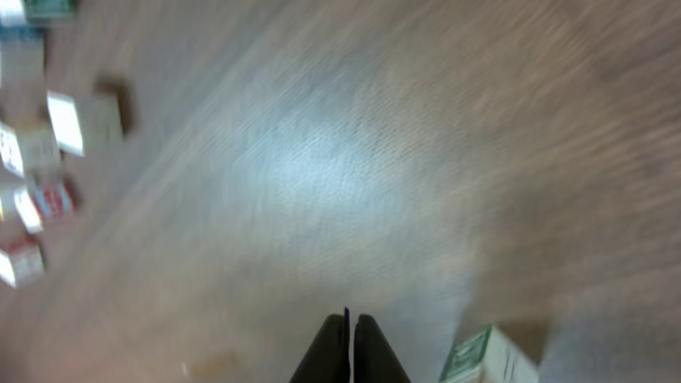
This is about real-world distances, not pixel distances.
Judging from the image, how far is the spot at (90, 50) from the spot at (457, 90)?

9.7 inches

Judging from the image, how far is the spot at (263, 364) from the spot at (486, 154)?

8.9 inches

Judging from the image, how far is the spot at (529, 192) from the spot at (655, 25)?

2.7 inches

